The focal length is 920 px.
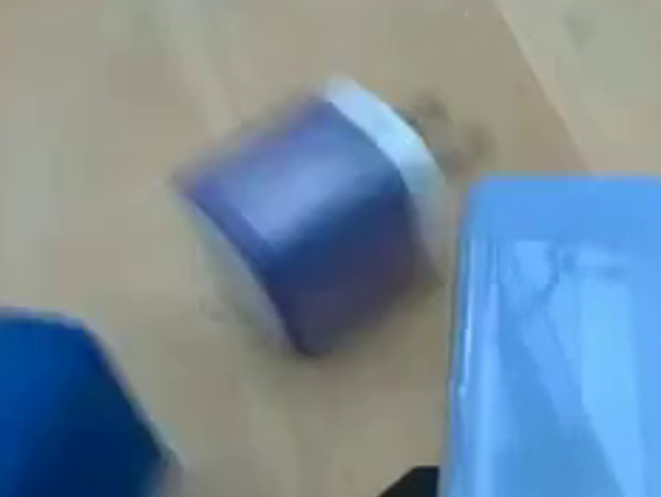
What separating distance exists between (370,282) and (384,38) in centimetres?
8.9

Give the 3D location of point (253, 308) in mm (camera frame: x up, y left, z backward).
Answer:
(-10, 12, -157)

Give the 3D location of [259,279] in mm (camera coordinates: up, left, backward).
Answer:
(-5, 10, -142)

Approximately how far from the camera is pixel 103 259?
0.614ft

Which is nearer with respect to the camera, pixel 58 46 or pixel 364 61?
pixel 364 61

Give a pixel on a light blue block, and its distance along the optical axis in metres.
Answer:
(582, 438), 0.078 metres

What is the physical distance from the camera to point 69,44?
244mm

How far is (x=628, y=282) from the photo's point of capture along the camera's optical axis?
9.0cm

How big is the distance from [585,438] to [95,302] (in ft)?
0.396

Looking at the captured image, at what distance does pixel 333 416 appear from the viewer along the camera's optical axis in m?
0.150

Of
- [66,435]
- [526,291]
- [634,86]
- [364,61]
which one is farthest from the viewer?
[364,61]

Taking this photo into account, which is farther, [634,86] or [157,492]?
[634,86]

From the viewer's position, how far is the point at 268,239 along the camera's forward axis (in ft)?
0.460

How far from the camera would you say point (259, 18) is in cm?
23.7

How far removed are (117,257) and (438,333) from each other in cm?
6.8

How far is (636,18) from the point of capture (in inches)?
8.20

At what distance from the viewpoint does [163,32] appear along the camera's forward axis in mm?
240

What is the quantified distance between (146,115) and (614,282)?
5.82 inches
